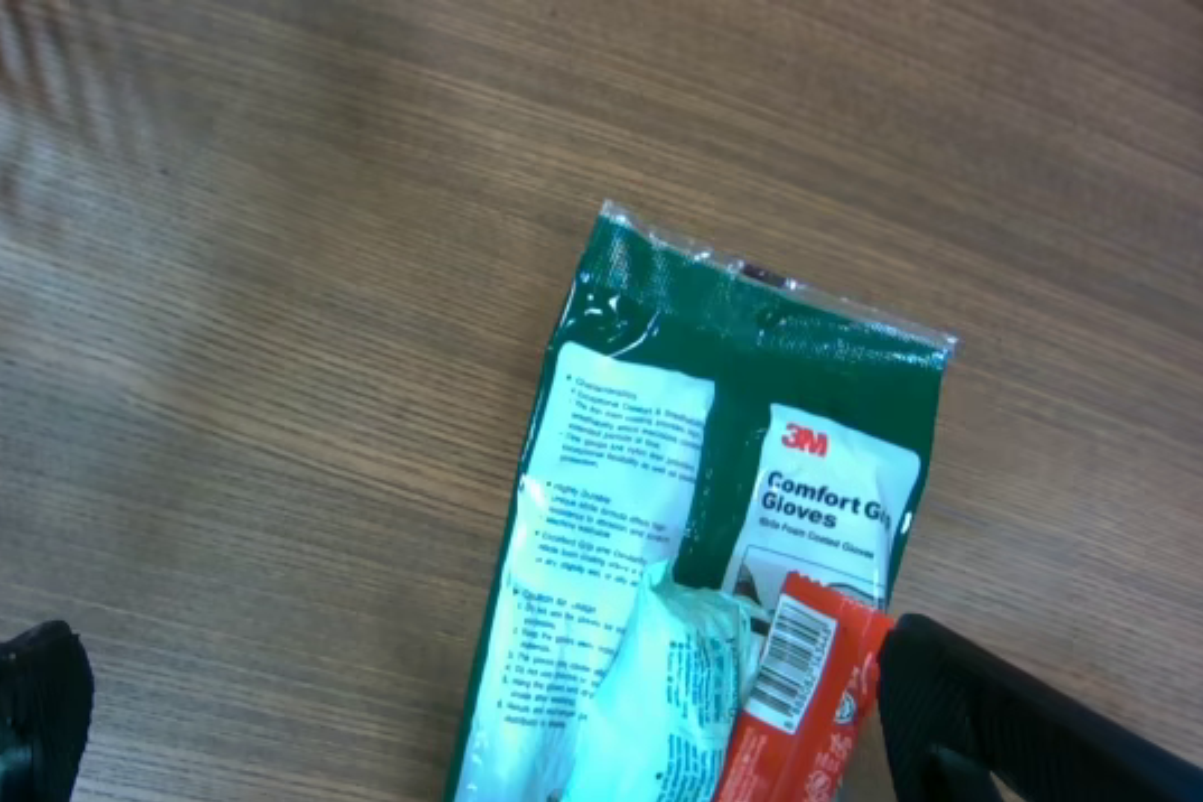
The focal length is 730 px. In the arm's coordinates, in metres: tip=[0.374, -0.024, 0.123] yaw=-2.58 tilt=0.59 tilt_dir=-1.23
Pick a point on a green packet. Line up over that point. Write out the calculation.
Green packet: at (731, 440)
Going straight down, the gripper lands at: (435, 562)
Gap right in the image ≈ 0.091 m
Gap up in the image ≈ 0.040 m
Image right, in the arm's axes = (cos(yaw), sin(yaw)) = (cos(-2.58), sin(-2.58)) = (-0.846, -0.533)
Image up, in the arm's axes = (-sin(yaw), cos(yaw)) = (0.533, -0.846)
Move = gap right × image right + gap up × image up = 0.091 × (-0.846, -0.533) + 0.040 × (0.533, -0.846) = (-0.056, -0.082) m
Goal = tip + move = (0.374, -0.024) + (-0.056, -0.082) = (0.318, -0.106) m
Length of the move = √((-0.056)² + (-0.082)²) = 0.099 m
Lined up before moving (within 0.02 m)? 0.099 ≥ 0.02, so no
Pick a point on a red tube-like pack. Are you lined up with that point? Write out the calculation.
Red tube-like pack: at (816, 691)
Going straight down, the gripper lands at: (435, 562)
Gap right in the image ≈ 0.096 m
Gap up in the image ≈ -0.028 m
Image right, in the arm's axes = (cos(yaw), sin(yaw)) = (cos(-2.58), sin(-2.58)) = (-0.846, -0.533)
Image up, in the arm's axes = (-sin(yaw), cos(yaw)) = (0.533, -0.846)
Move = gap right × image right + gap up × image up = 0.096 × (-0.846, -0.533) + (-0.028) × (0.533, -0.846) = (-0.096, -0.027) m
Goal = tip + move = (0.374, -0.024) + (-0.096, -0.027) = (0.278, -0.051) m
Length of the move = √((-0.096)² + (-0.027)²) = 0.100 m
Lined up (within 0.02 m)? 0.100 ≥ 0.02, so no
